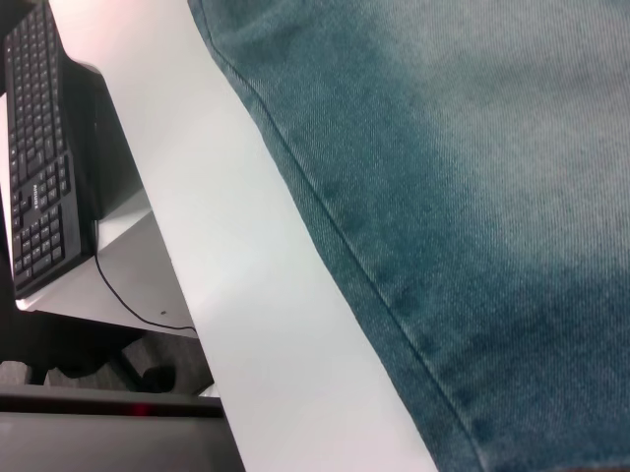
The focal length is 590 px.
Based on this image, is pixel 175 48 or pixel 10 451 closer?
pixel 175 48

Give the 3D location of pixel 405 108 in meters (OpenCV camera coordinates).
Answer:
(0.037, -0.057, 0.262)

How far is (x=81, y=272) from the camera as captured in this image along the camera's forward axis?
2.389ft

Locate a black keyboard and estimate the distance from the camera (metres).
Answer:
(34, 167), 0.794 metres

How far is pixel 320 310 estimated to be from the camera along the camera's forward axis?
26.6 cm

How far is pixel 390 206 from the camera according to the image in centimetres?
25.3

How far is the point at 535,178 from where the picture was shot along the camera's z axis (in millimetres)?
224

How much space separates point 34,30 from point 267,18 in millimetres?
729

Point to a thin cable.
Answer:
(129, 306)

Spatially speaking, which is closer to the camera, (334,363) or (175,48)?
(334,363)

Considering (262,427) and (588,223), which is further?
(262,427)

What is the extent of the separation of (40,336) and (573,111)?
0.853 m

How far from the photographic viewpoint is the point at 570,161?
22.0 cm

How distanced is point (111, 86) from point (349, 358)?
26.5 cm

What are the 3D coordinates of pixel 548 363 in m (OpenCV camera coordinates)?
(0.078, 0.043, 0.206)

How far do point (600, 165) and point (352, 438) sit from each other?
0.460 feet

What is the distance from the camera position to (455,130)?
24.7 centimetres

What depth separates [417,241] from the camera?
242 millimetres

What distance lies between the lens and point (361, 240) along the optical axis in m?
0.256
